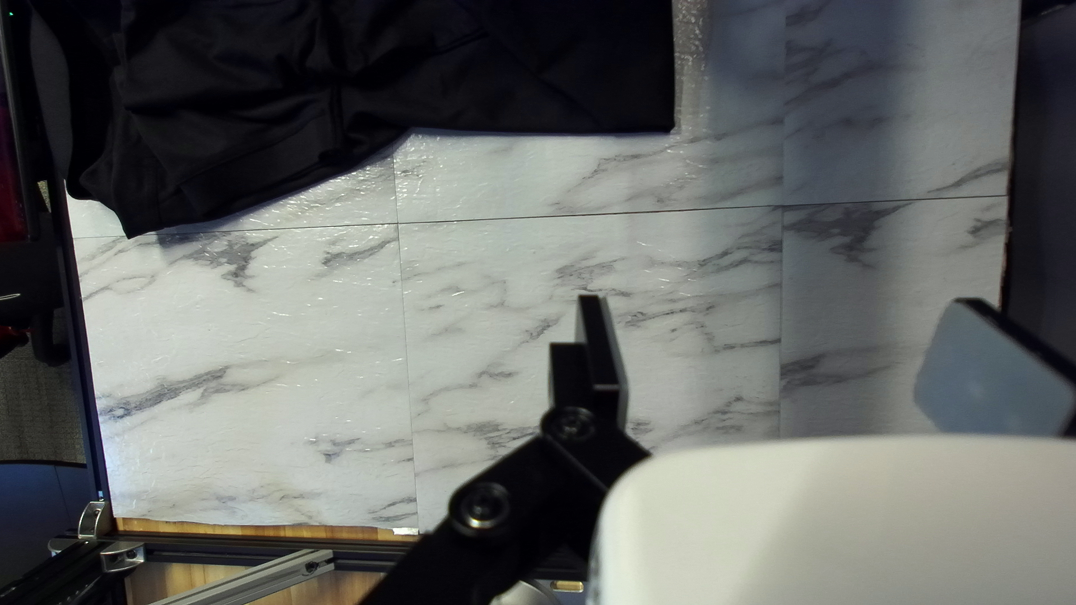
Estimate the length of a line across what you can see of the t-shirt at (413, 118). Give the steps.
True span ≈ 48.6 cm
Opposite edges: (74, 118), (673, 118)
Span in pixels = 673 − 74 = 599 px
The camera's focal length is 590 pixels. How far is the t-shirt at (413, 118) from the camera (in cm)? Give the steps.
Distance from the camera = focal length × true span ÷ span in pixels = 590 × 48.6 ÷ 599 = 47.9 cm
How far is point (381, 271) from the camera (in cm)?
50.0
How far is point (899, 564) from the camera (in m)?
0.061
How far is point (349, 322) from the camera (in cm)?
50.9
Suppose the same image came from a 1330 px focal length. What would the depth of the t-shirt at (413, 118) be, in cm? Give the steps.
Distance from the camera = focal length × true span ÷ span in pixels = 1330 × 48.6 ÷ 599 = 107.9 cm
